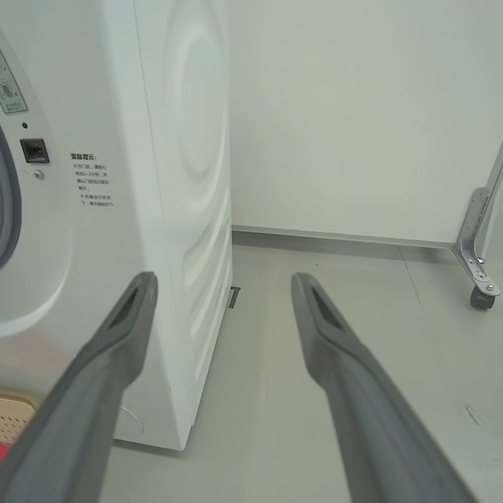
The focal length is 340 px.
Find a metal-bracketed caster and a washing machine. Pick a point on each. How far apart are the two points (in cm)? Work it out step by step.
Metal-bracketed caster: pixel (485, 292), depth ≈ 74.6 cm
Washing machine: pixel (44, 100), depth ≈ 26.0 cm
Difference across the image ≈ 76.1 cm
Depth difference = 74.6 - 26.0 = 48.6 cm
Total distance = √(difference across the image² + depth difference²) = √(76.1² + 48.6²) = 90.3 cm
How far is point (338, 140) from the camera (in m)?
0.805
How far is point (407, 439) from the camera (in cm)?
6.0
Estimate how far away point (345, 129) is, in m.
0.788
